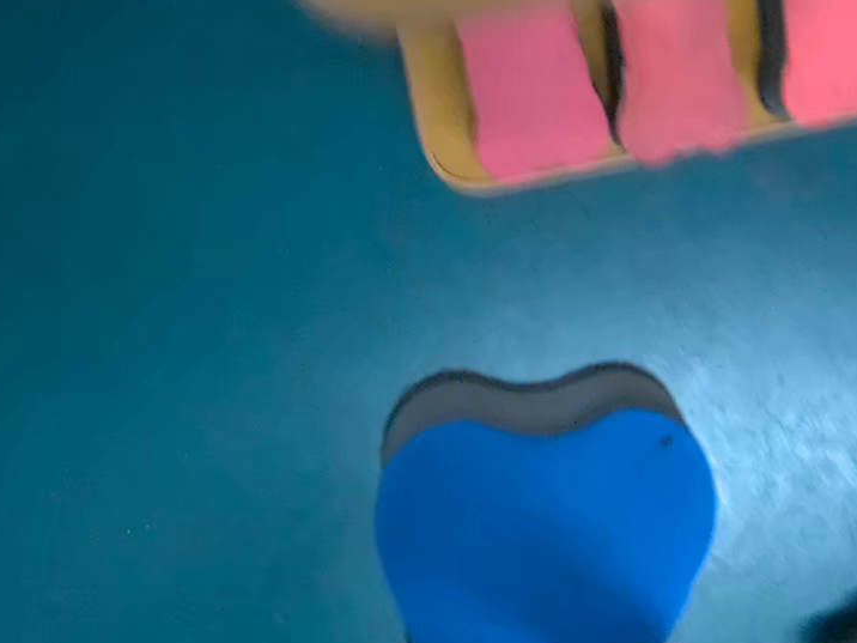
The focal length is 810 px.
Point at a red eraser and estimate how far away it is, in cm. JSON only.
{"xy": [682, 110], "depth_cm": 21.7}
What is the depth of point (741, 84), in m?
0.23
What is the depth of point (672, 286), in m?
0.26
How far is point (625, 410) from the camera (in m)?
0.09
